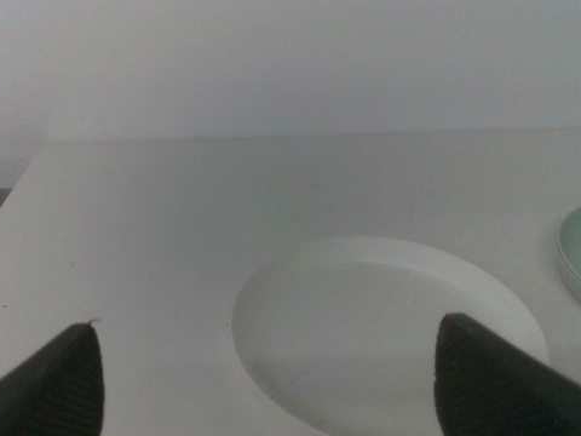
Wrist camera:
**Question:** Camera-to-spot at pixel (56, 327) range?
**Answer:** 36.2 cm

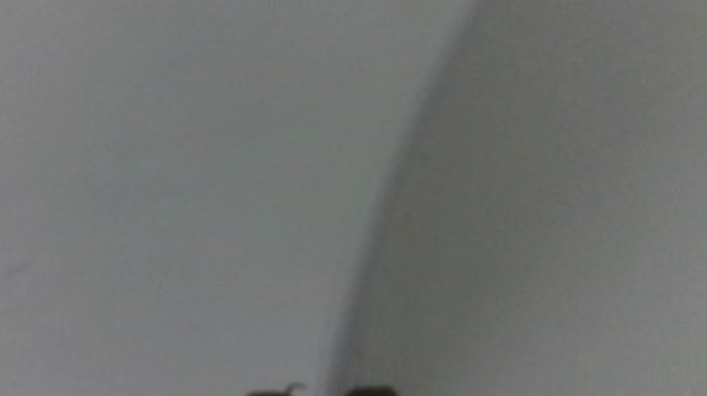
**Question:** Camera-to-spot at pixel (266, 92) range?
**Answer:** 18.8 cm

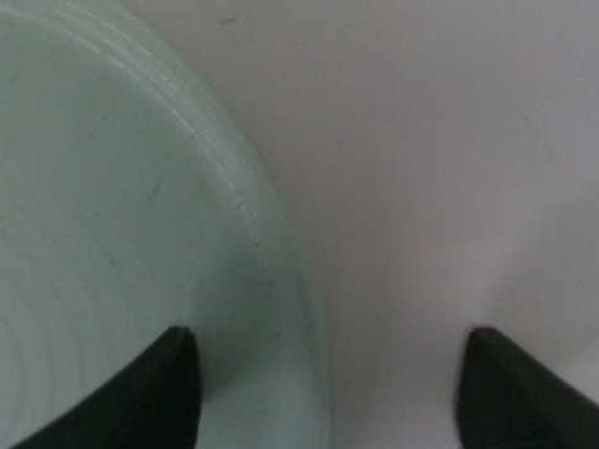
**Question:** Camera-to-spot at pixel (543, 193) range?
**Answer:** 12.1 cm

